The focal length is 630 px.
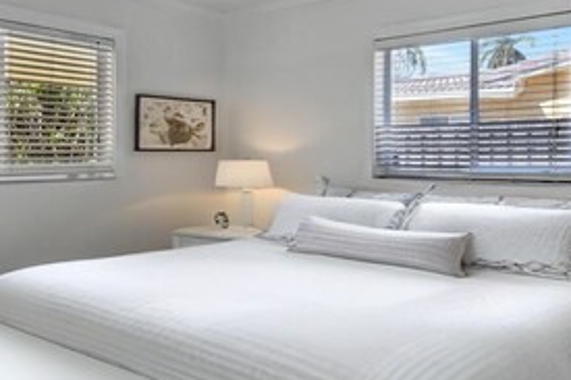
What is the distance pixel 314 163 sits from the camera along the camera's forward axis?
4.89 meters

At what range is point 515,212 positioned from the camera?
3.08 metres

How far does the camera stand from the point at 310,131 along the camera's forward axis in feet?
16.1

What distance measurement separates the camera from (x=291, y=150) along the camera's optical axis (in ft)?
16.6

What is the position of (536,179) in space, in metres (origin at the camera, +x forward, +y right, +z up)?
(3.69, 1.52, 0.06)

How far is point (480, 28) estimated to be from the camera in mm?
3887

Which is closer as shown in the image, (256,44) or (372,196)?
(372,196)

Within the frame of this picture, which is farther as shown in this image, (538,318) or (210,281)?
(210,281)

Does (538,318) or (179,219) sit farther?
(179,219)

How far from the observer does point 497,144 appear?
388cm

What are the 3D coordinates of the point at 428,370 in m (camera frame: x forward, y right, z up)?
(1.67, 0.39, -0.48)

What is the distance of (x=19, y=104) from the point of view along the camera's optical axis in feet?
14.4

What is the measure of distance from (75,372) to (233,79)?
3609mm

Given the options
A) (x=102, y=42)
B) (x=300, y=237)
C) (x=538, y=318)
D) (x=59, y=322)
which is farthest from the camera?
(x=102, y=42)

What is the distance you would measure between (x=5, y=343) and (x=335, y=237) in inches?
63.2

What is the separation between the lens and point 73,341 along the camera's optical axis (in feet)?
8.04

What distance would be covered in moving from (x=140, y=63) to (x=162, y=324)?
10.5ft

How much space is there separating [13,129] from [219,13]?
1992 mm

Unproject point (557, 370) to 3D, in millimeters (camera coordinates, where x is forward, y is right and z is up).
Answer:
(1947, 865, -572)

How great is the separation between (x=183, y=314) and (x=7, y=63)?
2.81 m

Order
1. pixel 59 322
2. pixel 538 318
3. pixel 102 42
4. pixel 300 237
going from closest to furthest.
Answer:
pixel 538 318
pixel 59 322
pixel 300 237
pixel 102 42

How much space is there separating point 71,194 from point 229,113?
151 centimetres

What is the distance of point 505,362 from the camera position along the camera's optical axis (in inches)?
70.9
